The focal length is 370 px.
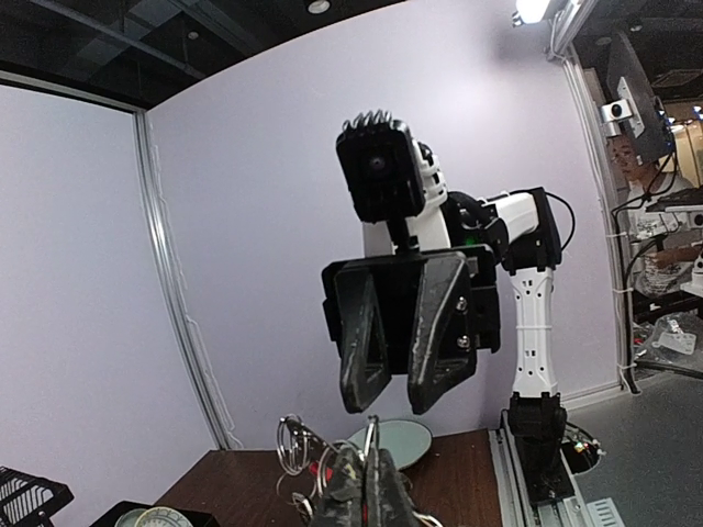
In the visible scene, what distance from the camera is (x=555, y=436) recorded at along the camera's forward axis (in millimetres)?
466

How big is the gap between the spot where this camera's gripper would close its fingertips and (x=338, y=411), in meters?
0.777

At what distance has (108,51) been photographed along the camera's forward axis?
6.321 feet

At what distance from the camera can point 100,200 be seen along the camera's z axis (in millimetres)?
698

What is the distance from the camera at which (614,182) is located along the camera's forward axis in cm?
59.7

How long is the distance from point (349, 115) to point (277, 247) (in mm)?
324

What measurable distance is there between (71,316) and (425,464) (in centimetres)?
75.8

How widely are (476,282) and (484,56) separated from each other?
25.49 inches

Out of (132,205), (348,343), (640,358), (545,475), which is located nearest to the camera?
(348,343)

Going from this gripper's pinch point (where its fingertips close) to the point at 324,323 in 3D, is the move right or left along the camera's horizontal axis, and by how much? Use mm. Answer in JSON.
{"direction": "left", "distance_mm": 83}

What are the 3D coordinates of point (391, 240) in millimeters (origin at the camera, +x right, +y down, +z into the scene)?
(21, -24, 261)

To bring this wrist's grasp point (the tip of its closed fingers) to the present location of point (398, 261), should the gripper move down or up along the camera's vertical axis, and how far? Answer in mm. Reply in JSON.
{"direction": "up", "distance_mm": 59}

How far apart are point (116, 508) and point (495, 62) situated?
3.889ft

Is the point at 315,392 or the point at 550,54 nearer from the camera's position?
the point at 550,54

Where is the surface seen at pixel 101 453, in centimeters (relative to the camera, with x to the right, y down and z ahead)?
(-52.4, 36.1, 55.5)

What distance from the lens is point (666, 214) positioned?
1.896 feet

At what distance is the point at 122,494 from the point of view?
0.560 meters

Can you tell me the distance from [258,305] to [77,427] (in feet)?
1.606

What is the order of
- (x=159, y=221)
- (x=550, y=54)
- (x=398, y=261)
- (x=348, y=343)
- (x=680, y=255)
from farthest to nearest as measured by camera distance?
(x=680, y=255), (x=159, y=221), (x=550, y=54), (x=398, y=261), (x=348, y=343)

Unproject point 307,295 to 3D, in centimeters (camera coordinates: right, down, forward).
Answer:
(-12.0, 4.7, 79.9)

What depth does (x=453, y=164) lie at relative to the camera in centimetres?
68.6

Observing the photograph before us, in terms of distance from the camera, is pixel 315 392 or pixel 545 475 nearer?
pixel 545 475

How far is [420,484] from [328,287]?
52.1 centimetres

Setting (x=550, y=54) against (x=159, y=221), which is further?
(x=159, y=221)

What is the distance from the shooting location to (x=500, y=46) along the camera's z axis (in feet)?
2.042

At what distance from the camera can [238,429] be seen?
2.967 ft

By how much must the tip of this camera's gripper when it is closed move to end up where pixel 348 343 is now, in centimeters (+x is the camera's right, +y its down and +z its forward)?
(-0.7, -2.3, 6.0)
